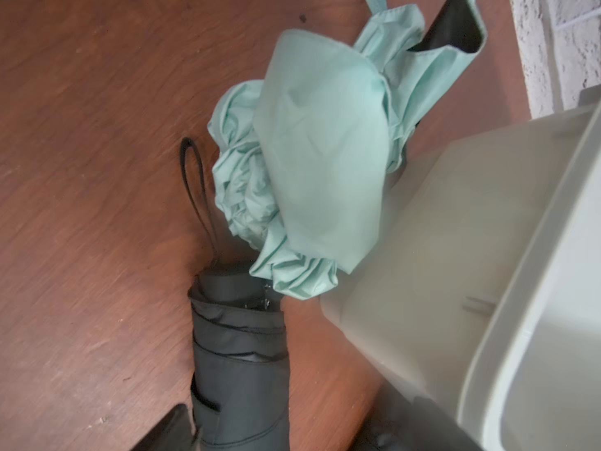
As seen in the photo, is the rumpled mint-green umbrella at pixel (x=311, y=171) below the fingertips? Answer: no
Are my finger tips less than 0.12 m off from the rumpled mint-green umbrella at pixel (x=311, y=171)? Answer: yes
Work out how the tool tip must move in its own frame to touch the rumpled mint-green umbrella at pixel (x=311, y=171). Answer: right 0.002 m, up 0.064 m and forward 0.061 m
